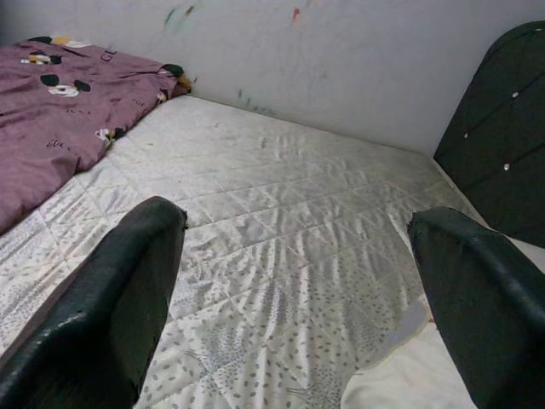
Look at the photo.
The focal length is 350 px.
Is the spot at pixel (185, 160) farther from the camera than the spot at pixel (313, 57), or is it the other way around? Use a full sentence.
Comparing the spot at pixel (185, 160) with the spot at pixel (313, 57), the object at greater depth is the spot at pixel (313, 57).
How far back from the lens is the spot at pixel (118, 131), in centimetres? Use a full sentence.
The camera is separated from the spot at pixel (118, 131) by 93.1 cm.
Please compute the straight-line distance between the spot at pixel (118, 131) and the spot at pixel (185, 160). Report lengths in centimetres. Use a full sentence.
The spot at pixel (118, 131) and the spot at pixel (185, 160) are 20.3 cm apart.
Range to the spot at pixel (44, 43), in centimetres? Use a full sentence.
The distance between the lens and the spot at pixel (44, 43) is 123.2 cm.
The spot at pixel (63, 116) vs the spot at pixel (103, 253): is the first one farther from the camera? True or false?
True
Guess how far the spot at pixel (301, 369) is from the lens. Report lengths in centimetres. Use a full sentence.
The scene depth at the spot at pixel (301, 369) is 48.9 cm.
